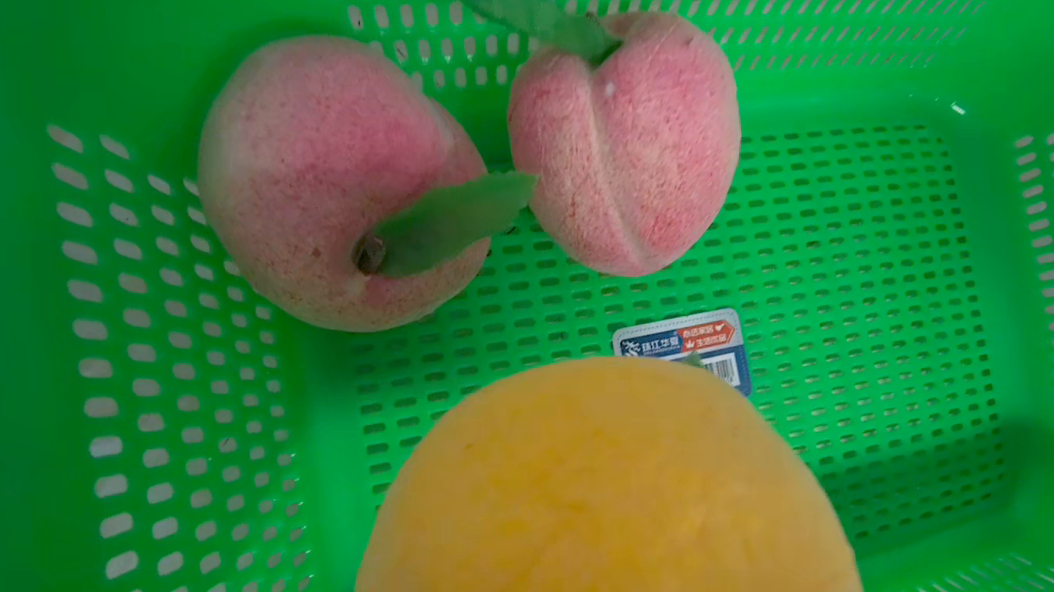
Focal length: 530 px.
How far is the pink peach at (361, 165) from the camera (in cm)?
12.5
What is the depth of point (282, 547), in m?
0.149
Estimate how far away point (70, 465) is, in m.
0.094
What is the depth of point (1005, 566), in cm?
22.8
